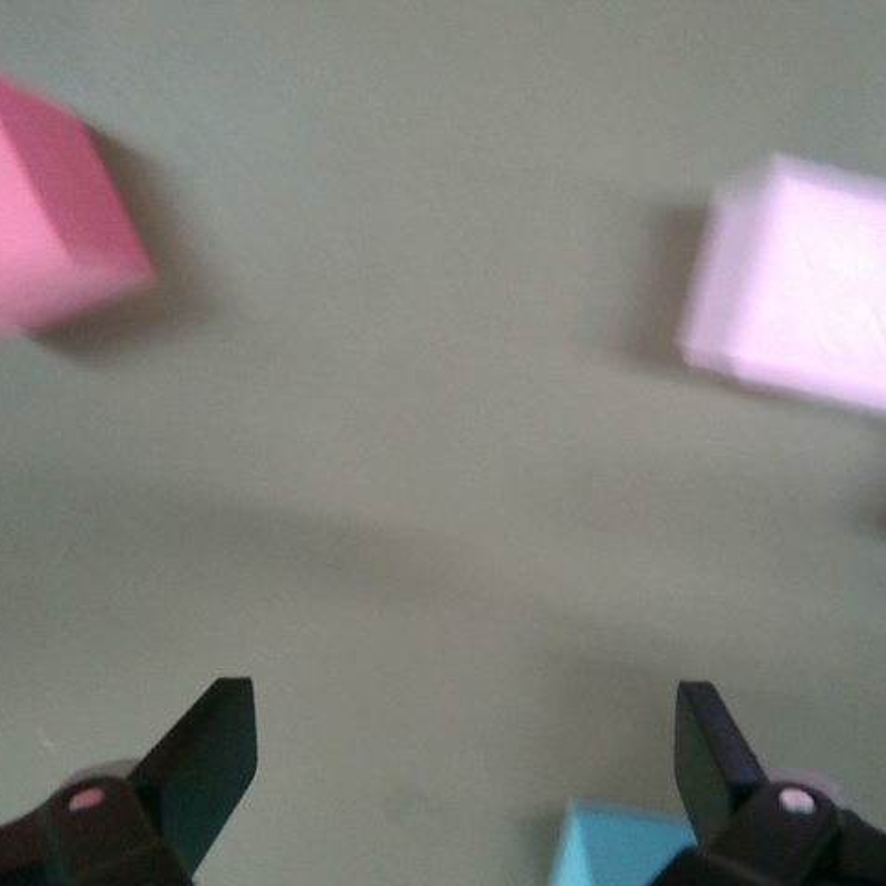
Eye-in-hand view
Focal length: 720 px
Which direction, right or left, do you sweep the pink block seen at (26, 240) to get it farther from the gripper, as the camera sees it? left
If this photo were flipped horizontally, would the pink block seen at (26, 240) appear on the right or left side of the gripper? right
